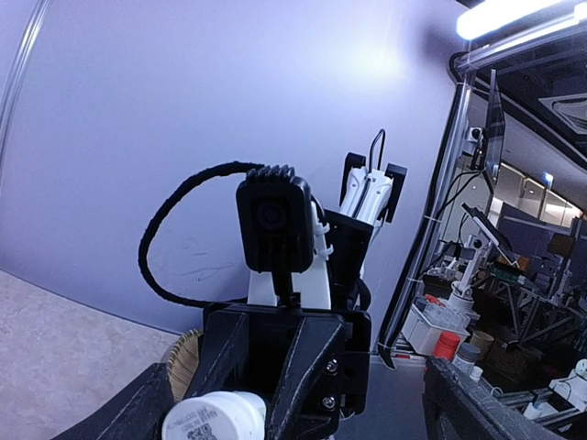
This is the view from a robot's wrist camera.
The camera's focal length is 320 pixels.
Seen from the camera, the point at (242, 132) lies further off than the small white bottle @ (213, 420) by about 54.3cm.
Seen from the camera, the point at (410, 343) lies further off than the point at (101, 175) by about 22.2cm.
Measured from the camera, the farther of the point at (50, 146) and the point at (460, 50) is the point at (460, 50).
